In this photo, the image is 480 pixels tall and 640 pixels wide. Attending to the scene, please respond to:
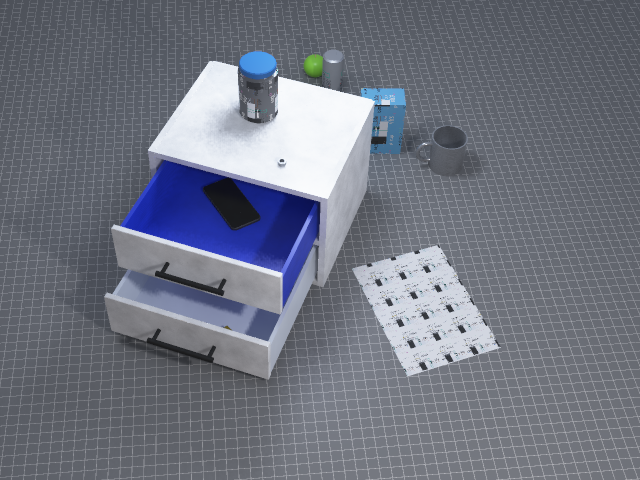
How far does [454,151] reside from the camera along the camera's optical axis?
2.226 meters

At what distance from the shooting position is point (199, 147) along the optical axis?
1.930 meters

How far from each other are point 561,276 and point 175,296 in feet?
2.741

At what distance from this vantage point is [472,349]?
1949mm

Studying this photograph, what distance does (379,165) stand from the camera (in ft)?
7.556

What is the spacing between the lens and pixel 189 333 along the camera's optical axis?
6.047 feet

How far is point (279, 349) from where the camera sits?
1899 mm

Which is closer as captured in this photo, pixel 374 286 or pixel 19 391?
pixel 19 391

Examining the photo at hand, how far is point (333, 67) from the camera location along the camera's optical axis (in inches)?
93.06

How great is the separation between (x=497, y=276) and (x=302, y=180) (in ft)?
1.666

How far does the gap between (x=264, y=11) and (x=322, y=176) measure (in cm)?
99.1

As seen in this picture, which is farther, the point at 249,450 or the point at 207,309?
the point at 207,309

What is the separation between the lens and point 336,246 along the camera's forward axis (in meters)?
2.067

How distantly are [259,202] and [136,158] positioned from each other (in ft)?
1.448

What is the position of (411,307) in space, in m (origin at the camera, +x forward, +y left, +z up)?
(2.016, -0.193, -0.143)

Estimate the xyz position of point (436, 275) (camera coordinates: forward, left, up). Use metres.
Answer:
(2.077, -0.253, -0.077)

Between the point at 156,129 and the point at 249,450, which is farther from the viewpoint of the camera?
the point at 156,129
